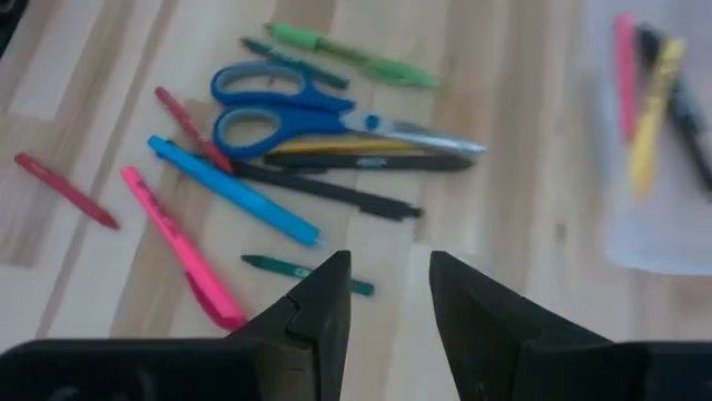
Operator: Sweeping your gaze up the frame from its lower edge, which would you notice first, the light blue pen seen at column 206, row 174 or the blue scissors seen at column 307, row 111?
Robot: The light blue pen
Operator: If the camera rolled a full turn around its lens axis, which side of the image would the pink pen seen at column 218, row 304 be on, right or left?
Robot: Left
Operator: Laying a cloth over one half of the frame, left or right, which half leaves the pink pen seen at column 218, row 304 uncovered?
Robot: Right
